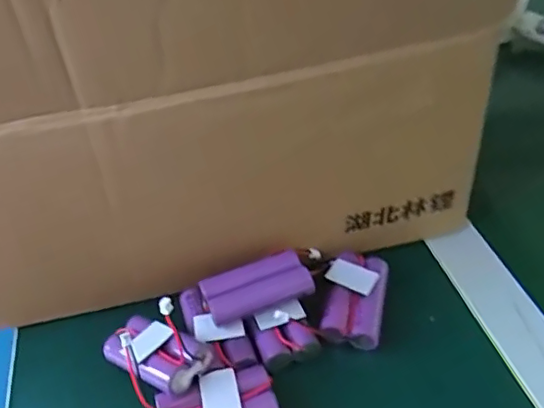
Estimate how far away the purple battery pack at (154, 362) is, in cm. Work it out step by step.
Edges: (108, 336), (193, 380)
Real size: about 5.7 cm
Size in pixels = sqrt((193 - 108)^2 + (380 - 336)^2) = 96 px
Focal length: about 570 px
Distance = focal length * real size / size in pixels = 570 * 5.7 / 96 = 33.8 cm
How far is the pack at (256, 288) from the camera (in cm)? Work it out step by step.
Edges: (207, 305), (308, 270)
Real size: about 6.9 cm
Size in pixels = sqrt((308 - 207)^2 + (305 - 270)^2) = 107 px
Distance = focal length * real size / size in pixels = 570 * 6.9 / 107 = 36.8 cm
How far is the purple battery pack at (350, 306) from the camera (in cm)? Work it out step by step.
Edges: (371, 256), (355, 348)
Real size: about 6.1 cm
Size in pixels = sqrt((371 - 355)^2 + (348 - 256)^2) = 93 px
Distance = focal length * real size / size in pixels = 570 * 6.1 / 93 = 37.4 cm
